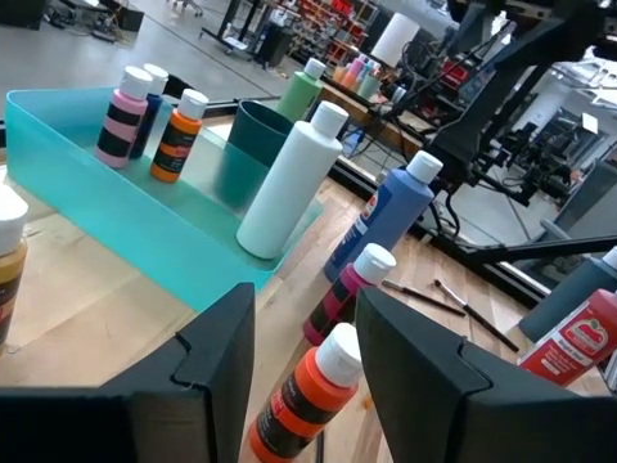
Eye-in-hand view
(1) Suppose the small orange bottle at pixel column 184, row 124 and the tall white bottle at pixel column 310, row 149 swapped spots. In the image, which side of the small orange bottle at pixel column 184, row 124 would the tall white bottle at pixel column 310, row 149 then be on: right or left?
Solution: left
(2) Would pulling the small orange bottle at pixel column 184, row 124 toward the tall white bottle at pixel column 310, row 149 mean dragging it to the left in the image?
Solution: no
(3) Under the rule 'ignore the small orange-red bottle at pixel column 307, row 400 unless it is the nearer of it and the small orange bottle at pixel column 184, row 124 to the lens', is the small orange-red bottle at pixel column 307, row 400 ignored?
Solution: no
